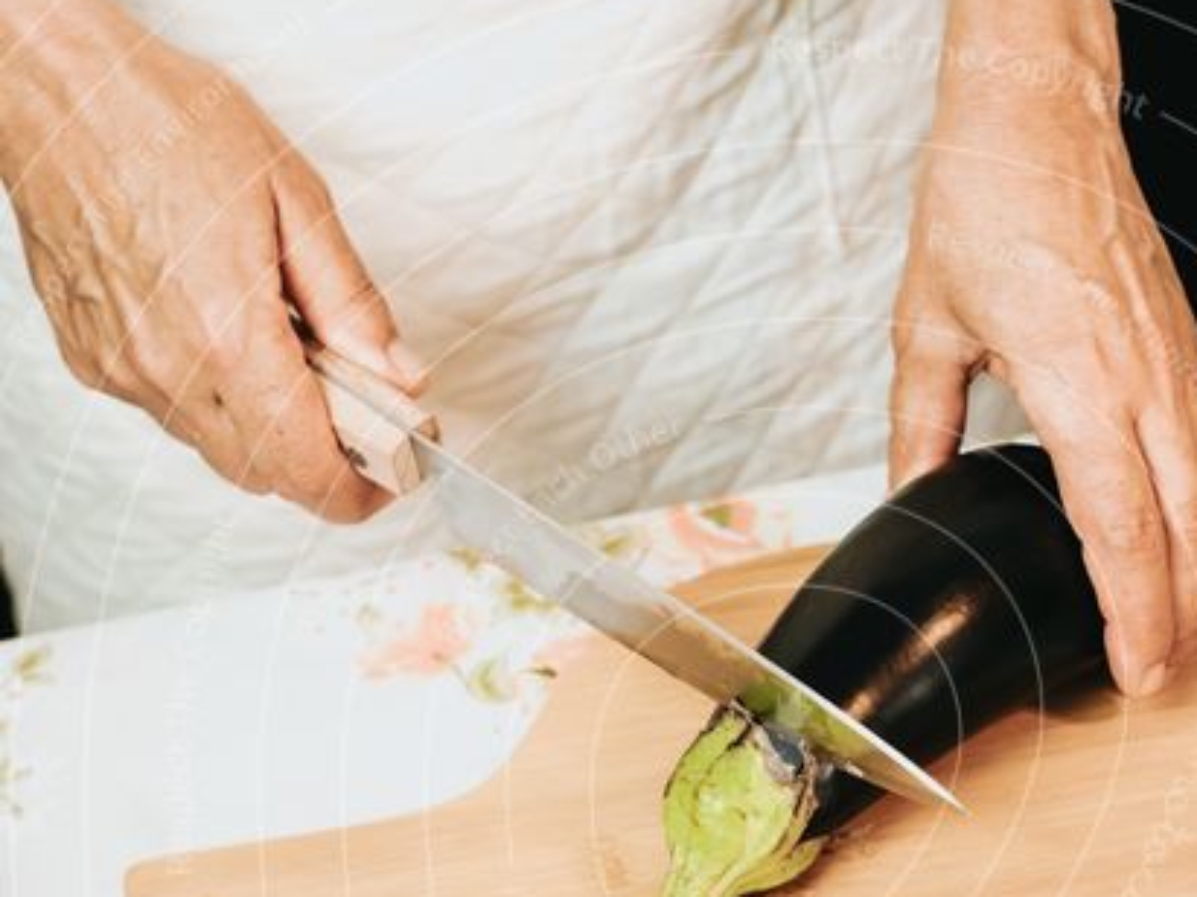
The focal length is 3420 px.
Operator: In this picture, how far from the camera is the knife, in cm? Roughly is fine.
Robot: 97cm.
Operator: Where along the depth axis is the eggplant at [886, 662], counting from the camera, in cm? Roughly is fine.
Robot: 97cm.
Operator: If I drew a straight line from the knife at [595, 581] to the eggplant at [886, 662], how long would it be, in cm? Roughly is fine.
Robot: 9cm.
